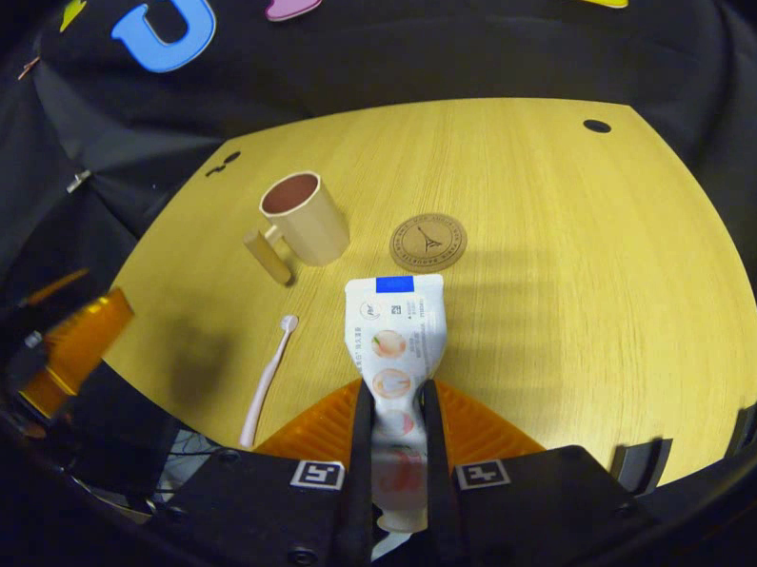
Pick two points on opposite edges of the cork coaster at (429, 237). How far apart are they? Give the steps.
True size ≈ 8.9 cm
Edges: (390, 249), (466, 236)
Size in pixels = √((466 - 390)² + (249 - 236)²) = 77 px
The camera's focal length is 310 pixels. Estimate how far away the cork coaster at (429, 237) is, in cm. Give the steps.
Distance from the camera = focal length · true size / size in pixels = 310 · 8.9 / 77 = 35.8 cm
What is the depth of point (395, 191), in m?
0.435
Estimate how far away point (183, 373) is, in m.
0.298
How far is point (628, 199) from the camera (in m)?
0.320
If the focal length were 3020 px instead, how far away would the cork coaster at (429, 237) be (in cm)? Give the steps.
Distance from the camera = focal length · true size / size in pixels = 3020 · 8.9 / 77 = 349.1 cm
